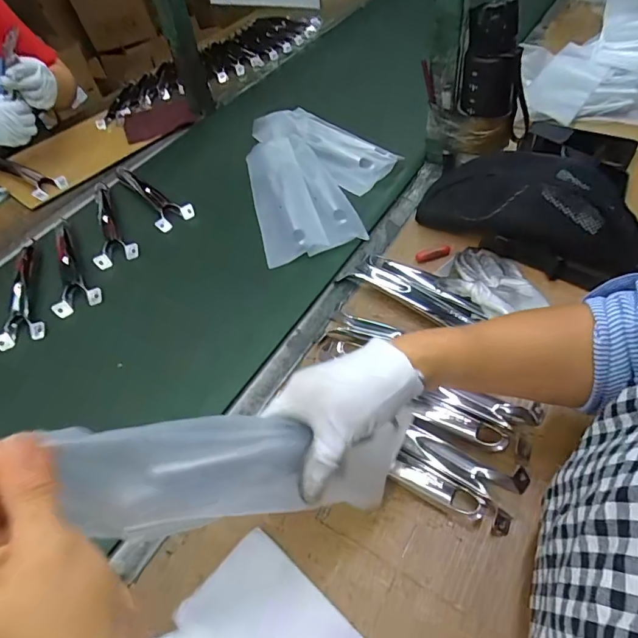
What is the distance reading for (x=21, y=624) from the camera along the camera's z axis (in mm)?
181

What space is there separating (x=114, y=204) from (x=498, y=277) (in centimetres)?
63.8

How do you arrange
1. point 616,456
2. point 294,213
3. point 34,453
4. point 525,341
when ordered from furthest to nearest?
point 294,213
point 525,341
point 616,456
point 34,453

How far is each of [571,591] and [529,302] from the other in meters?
0.325

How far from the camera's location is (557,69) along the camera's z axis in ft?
2.696

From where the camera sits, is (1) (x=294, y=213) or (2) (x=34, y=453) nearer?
(2) (x=34, y=453)

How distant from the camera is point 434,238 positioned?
0.662 m

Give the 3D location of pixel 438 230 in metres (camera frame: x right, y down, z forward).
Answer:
(0.172, -0.128, 0.654)

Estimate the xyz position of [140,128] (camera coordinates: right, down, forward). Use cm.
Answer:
(-38.9, -41.7, 99.1)

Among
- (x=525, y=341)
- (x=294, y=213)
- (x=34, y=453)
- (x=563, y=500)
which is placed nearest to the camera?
(x=34, y=453)

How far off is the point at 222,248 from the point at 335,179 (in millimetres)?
226

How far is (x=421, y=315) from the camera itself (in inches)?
21.73

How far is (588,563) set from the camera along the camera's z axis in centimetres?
23.9

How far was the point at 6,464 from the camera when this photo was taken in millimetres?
208

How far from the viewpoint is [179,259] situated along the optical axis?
2.434 ft

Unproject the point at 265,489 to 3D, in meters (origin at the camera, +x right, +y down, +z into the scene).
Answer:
(-0.036, 0.114, 0.304)

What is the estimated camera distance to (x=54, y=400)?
0.620 meters

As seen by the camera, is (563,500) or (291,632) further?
(291,632)

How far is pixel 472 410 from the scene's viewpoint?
0.457 meters

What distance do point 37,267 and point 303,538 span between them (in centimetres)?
55.6

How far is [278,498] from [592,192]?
0.506 metres

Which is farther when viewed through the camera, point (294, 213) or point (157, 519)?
point (294, 213)

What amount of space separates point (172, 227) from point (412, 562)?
0.591 m
